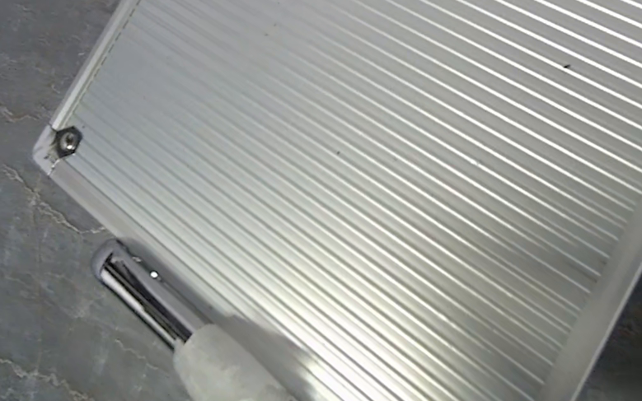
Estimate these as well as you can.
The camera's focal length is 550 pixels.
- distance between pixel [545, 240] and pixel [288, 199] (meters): 0.078
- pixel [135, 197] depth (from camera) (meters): 0.202
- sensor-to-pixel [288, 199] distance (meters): 0.178
